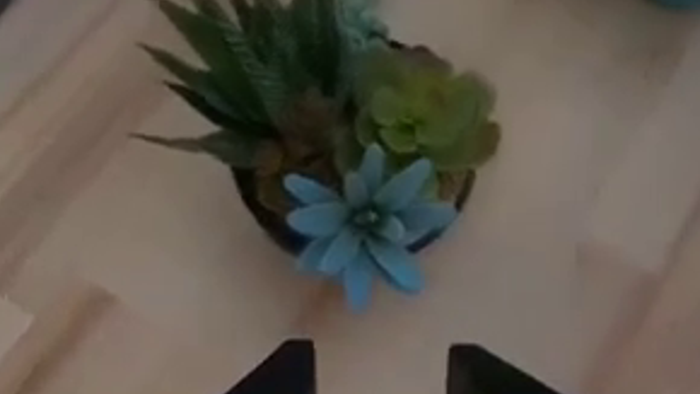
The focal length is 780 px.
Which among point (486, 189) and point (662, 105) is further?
point (662, 105)

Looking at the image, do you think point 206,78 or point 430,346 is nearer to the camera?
point 206,78

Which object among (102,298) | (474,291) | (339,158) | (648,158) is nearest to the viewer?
(339,158)

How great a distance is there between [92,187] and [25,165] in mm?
32

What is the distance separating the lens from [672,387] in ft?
1.219

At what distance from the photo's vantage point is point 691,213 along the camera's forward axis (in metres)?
0.403

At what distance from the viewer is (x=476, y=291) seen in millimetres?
370

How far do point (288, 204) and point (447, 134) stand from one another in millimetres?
67

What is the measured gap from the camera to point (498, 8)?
423 millimetres

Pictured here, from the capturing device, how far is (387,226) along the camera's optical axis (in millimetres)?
275

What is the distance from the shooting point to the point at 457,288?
0.369 metres

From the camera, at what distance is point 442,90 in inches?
12.06

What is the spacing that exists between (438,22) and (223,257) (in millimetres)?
167

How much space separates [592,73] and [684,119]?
0.178 ft

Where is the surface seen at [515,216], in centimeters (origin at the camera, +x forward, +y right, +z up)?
(38.6, 8.0, -1.0)

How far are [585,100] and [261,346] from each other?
8.28 inches

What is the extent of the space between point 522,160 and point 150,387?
0.210m

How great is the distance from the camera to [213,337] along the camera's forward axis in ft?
1.121

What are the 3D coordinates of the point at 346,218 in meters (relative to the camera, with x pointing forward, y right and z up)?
(0.274, -0.002, -0.008)

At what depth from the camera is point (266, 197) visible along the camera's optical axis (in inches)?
11.27

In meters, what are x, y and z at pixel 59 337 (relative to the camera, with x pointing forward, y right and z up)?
(0.330, -0.126, -0.061)

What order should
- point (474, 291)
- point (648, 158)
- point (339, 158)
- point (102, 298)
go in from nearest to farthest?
1. point (339, 158)
2. point (102, 298)
3. point (474, 291)
4. point (648, 158)

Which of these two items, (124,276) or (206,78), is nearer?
(206,78)
